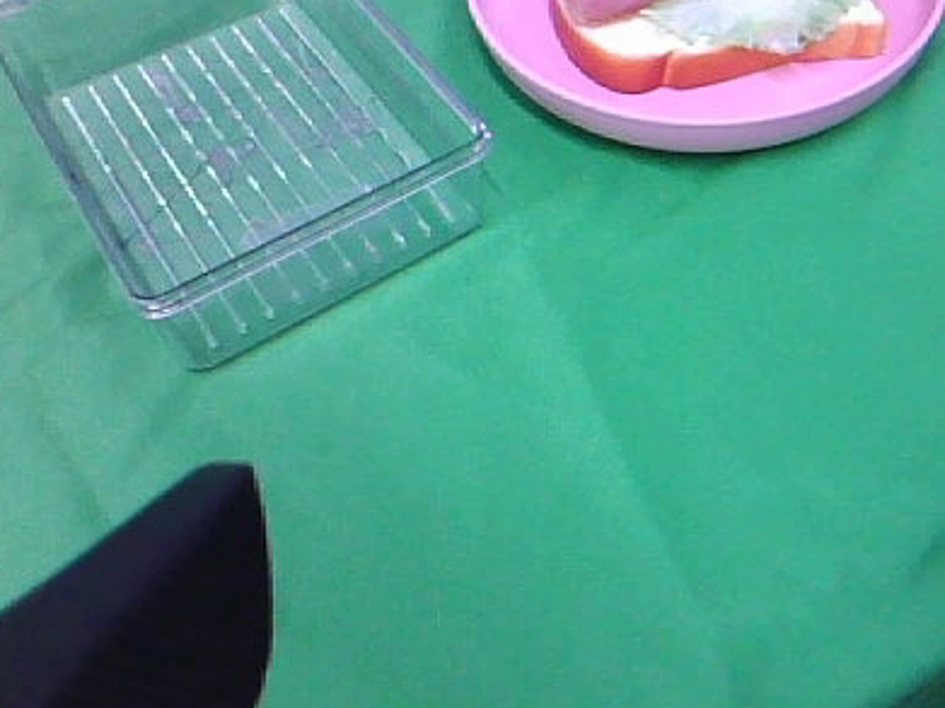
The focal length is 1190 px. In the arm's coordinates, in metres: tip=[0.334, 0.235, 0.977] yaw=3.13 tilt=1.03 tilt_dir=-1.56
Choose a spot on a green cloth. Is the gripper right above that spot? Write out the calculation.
Green cloth: at (617, 479)
Where the gripper would land: below the image
Offset right in the image ≈ 0.000 m
Offset up in the image ≈ 0.130 m
Image right, in the arm's axes = (cos(yaw), sin(yaw)) = (cos(3.13), sin(3.13)) = (-1.000, 0.012)
Image up, in the arm's axes = (-sin(yaw), cos(yaw)) = (-0.012, -1.000)
Move = offset right * image right + offset up * image up = 0.000 * (-1.000, 0.012) + 0.130 * (-0.012, -1.000) = (-0.002, -0.130) m
Target = tip + move = (0.334, 0.235) + (-0.002, -0.130) = (0.332, 0.105) m
Distance to move = sqrt((-0.002)^2 + (-0.130)^2) = 0.130 m
Lined up (within 0.02 m)? 0.130 >= 0.02, so no
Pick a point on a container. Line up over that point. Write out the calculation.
Container: at (259, 146)
Where the gripper would land: below the image
Offset right in the image ≈ -0.148 m
Offset up in the image ≈ 0.284 m
Image right, in the arm's axes = (cos(yaw), sin(yaw)) = (cos(3.13), sin(3.13)) = (-1.000, 0.012)
Image up, in the arm's axes = (-sin(yaw), cos(yaw)) = (-0.012, -1.000)
Move = offset right * image right + offset up * image up = -0.148 * (-1.000, 0.012) + 0.284 * (-0.012, -1.000) = (0.145, -0.286) m
Target = tip + move = (0.334, 0.235) + (0.145, -0.286) = (0.479, -0.051) m
Distance to move = sqrt(0.145^2 + (-0.286)^2) = 0.321 m
Lined up to begin with (within 0.02 m)? 0.321 >= 0.02, so no
